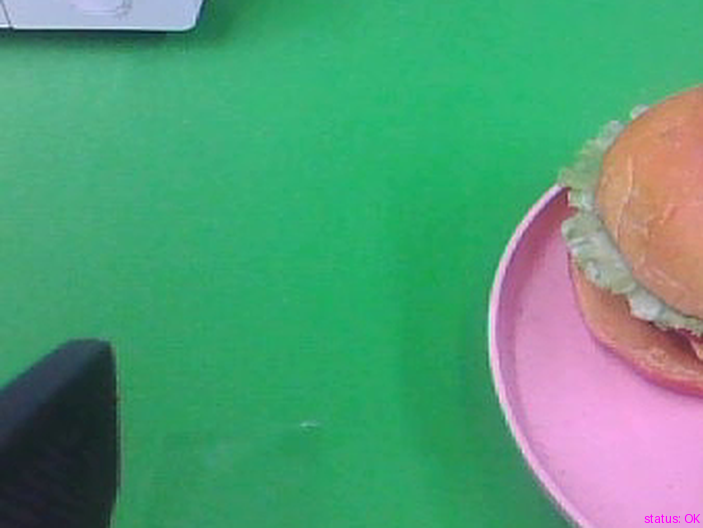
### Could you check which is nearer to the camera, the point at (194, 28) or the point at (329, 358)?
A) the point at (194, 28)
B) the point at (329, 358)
B) the point at (329, 358)

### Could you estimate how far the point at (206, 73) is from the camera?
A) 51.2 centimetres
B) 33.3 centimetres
A) 51.2 centimetres

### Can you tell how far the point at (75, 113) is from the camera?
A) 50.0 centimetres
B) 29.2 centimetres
A) 50.0 centimetres

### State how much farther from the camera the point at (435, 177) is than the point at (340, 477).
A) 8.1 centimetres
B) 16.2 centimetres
A) 8.1 centimetres

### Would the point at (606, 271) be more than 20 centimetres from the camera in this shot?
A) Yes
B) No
A) Yes

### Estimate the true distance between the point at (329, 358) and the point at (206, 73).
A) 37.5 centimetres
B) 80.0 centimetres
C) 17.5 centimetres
C) 17.5 centimetres

